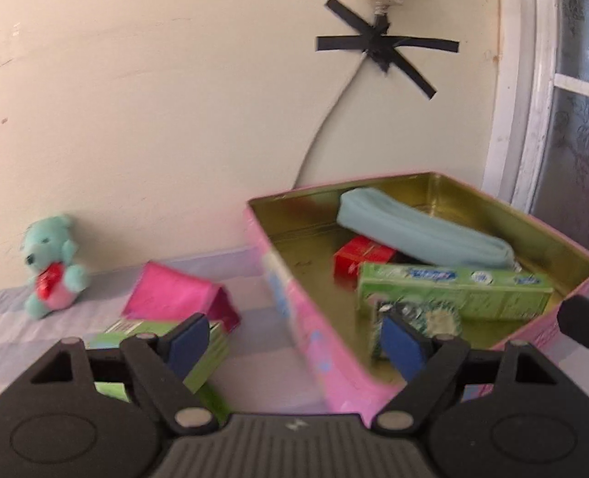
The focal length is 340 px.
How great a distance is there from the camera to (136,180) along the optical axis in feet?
1.18

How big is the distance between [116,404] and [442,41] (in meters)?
0.53

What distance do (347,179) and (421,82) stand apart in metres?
0.18

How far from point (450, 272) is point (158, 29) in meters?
0.38

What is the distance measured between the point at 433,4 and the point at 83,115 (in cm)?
47.0

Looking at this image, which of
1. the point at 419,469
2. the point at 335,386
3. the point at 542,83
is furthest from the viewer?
the point at 542,83

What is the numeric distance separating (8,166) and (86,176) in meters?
0.11

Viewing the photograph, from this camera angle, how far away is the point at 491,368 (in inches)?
3.29

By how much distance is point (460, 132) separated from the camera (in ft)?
1.60

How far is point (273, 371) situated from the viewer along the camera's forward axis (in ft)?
0.85

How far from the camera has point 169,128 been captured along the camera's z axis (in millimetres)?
348

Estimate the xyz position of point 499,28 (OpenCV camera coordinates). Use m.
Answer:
(0.345, -0.355, 0.416)

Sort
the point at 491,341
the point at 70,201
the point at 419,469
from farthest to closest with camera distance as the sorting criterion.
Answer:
the point at 70,201 > the point at 491,341 > the point at 419,469

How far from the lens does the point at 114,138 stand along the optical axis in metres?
0.33

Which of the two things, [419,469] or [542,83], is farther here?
[542,83]

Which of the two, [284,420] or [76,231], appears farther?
[76,231]

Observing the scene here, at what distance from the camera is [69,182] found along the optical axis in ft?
1.08

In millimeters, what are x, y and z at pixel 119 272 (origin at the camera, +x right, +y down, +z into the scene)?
(-219, 42, 390)

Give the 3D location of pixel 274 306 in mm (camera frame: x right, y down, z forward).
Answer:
(-20, 67, 331)

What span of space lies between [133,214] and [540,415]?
41.3cm

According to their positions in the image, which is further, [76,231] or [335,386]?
[76,231]

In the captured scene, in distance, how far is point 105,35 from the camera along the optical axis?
0.891 ft

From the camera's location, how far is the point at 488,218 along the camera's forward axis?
41.3 centimetres
